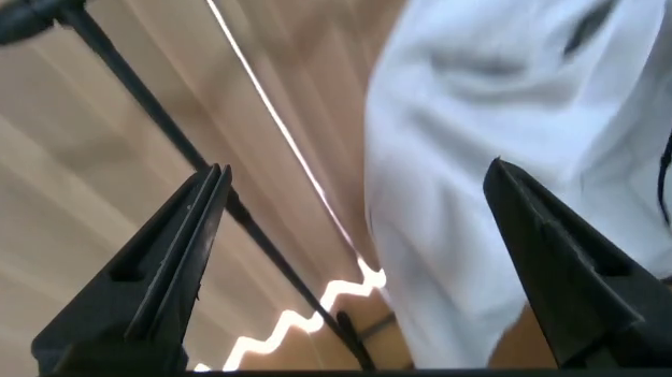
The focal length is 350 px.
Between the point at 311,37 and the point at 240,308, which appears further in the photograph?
the point at 240,308

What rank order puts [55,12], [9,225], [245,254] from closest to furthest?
[55,12]
[9,225]
[245,254]

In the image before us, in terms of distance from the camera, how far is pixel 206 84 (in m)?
0.651

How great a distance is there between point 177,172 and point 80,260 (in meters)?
0.302

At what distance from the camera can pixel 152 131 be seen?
0.656m

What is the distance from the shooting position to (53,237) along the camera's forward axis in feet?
2.279

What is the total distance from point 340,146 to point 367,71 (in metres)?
0.187

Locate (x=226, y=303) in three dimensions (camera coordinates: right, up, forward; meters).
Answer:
(-0.314, -0.329, 0.996)

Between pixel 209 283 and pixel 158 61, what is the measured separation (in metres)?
0.571

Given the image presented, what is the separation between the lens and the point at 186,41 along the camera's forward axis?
59.6 centimetres

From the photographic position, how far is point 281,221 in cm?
92.7

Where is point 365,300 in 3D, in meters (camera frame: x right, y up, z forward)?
(0.099, -0.382, 1.199)

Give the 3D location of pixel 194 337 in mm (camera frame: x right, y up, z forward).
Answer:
(-423, -445, 1031)

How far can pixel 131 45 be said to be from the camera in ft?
1.891

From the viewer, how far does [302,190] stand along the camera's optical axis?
0.884 metres

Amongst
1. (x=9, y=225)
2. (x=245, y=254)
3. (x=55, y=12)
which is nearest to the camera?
(x=55, y=12)

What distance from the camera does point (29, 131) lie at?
575 millimetres

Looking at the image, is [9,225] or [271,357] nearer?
[9,225]

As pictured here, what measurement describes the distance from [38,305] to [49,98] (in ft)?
1.630

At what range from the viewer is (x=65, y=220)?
2.247ft

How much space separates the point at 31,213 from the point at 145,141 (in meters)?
0.259

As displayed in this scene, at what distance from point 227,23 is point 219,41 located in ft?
0.110

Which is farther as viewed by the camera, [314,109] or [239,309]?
[239,309]
